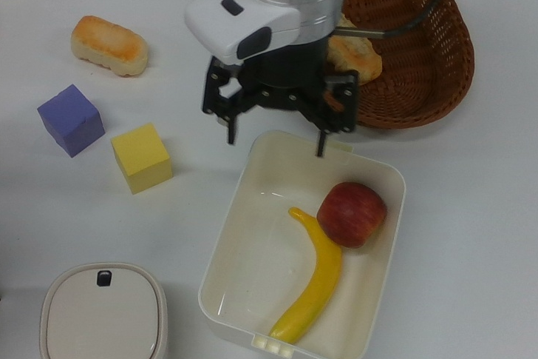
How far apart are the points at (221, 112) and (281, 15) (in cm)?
17.7
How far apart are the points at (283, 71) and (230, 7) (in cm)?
8.0
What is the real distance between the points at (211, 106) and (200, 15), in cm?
14.7
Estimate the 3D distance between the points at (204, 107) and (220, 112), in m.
0.019
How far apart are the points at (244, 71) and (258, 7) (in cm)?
11.0
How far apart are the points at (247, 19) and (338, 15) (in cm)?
8.1
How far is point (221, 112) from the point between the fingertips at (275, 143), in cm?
7.1
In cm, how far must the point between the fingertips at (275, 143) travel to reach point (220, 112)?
7.1
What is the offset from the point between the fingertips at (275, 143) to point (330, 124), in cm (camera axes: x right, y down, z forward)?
4.9, -1.7, -5.1
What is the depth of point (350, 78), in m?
0.602
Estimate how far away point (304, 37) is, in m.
0.522
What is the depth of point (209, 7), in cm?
51.3
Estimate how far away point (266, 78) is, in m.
0.570
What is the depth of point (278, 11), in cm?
49.6
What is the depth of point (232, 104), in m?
0.641
